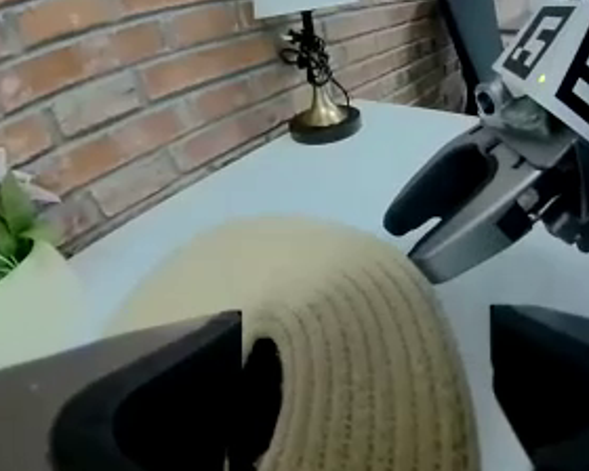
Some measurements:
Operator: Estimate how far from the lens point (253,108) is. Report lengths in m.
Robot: 0.519 metres
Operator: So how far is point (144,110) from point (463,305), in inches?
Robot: 17.6 inches
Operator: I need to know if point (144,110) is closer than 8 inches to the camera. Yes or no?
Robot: no
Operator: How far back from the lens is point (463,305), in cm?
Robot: 24.0 centimetres
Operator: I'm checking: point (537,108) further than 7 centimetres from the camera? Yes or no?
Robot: yes
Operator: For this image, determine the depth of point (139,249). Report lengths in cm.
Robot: 39.8 centimetres
